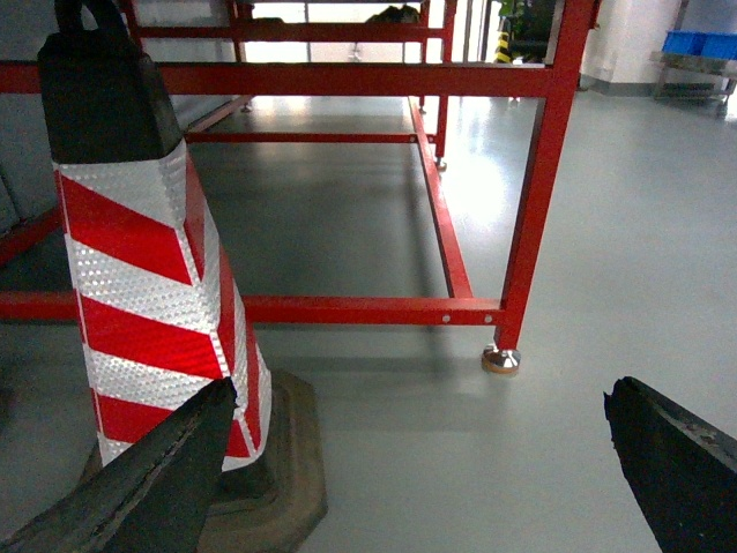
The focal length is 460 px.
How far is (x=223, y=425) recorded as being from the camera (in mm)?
92

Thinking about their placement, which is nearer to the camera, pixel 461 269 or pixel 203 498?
pixel 203 498

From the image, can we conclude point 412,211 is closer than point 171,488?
No

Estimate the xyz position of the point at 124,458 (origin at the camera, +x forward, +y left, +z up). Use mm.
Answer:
(72, 38, -29)

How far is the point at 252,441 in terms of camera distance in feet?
2.048

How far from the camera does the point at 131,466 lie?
70mm

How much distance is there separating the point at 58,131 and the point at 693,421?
1.732 feet

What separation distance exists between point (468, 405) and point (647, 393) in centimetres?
81.1

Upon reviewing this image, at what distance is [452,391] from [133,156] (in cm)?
67.6

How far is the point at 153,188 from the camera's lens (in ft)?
1.555

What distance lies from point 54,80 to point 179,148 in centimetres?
12.1

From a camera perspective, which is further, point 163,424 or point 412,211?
point 412,211

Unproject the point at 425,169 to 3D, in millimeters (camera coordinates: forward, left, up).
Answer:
(1614, -199, 373)

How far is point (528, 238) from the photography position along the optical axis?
793 mm

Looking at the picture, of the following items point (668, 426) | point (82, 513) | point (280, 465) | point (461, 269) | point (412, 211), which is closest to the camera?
point (82, 513)

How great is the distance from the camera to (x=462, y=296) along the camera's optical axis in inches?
36.44

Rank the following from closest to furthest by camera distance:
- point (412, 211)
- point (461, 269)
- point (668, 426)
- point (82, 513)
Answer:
point (82, 513), point (668, 426), point (461, 269), point (412, 211)

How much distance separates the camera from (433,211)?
131.0cm

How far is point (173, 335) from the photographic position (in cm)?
53.5

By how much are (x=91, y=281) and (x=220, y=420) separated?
19.18 inches

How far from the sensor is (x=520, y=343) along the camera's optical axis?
3.325ft

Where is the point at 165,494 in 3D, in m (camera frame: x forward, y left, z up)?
(0.070, 0.031, -0.033)

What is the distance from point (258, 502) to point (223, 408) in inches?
25.52
